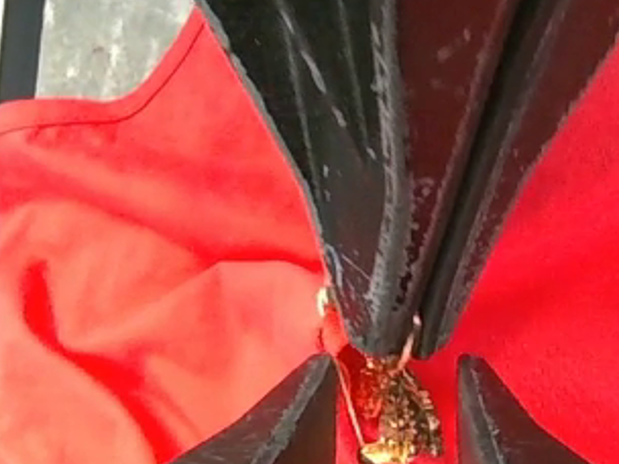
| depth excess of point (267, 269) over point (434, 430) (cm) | 13.5 |
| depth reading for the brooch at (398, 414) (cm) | 13.7 |
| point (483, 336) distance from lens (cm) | 23.7 |
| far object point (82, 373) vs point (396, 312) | point (82, 373) |
